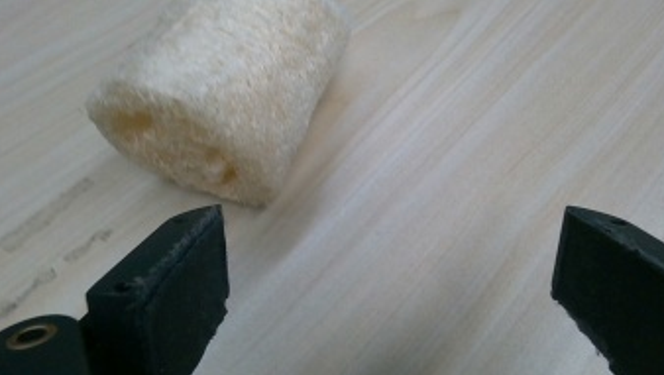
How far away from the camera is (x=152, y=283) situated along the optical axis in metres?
0.067

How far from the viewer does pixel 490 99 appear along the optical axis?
0.188 metres

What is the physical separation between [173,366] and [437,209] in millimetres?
116

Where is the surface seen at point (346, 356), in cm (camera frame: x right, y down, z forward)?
(0.5, 5.6, 13.9)

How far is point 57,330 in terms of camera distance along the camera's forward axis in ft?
0.205

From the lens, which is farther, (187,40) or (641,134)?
(641,134)

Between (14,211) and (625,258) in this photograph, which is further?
(14,211)

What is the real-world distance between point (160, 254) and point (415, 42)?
0.172 metres

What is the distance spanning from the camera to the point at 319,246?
15.9 centimetres

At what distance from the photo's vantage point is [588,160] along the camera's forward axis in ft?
0.553

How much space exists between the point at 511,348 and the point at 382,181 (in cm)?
7.6

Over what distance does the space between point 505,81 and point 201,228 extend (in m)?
0.160

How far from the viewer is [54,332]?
6.2 centimetres

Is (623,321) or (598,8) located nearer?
(623,321)

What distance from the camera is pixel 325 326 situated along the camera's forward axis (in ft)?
0.473

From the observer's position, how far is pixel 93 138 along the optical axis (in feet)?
0.632

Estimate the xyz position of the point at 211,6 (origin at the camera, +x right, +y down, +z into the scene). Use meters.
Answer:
(-0.038, -0.057, 0.138)

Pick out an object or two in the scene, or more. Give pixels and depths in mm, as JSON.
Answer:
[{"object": "light wood-grain table", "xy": [486, 163], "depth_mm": 171}]
